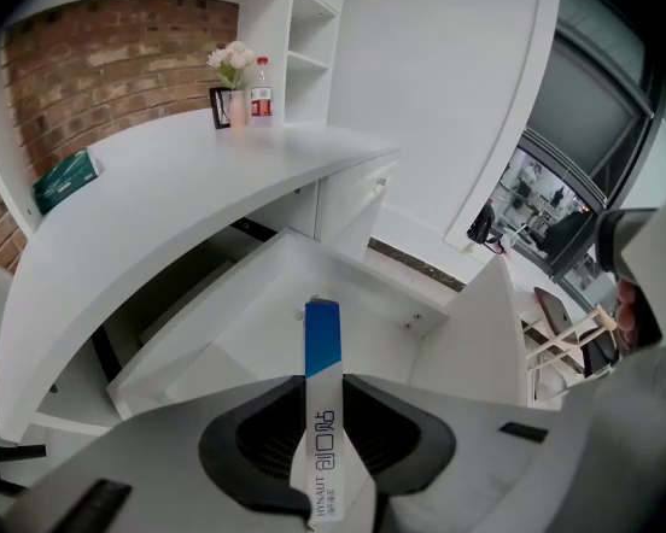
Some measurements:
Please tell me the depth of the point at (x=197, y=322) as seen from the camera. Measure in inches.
It's roughly 7.4 inches from the lens.

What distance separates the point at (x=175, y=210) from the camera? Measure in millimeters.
111 millimeters or so.

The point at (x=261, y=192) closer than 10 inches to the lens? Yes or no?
yes

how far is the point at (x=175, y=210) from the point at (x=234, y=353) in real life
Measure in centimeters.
~20.6 centimeters

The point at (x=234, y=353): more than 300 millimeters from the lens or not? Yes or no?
no

